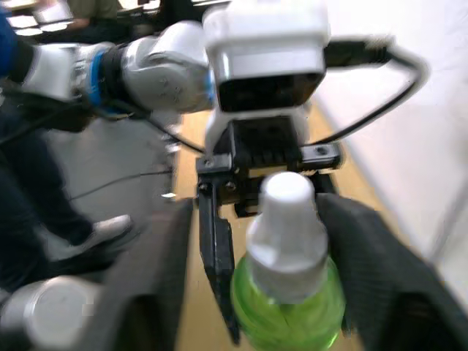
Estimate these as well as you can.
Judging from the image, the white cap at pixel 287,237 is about 4 centimeters long.
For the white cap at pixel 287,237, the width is 2 centimeters.
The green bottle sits 8 centimeters from the camera.
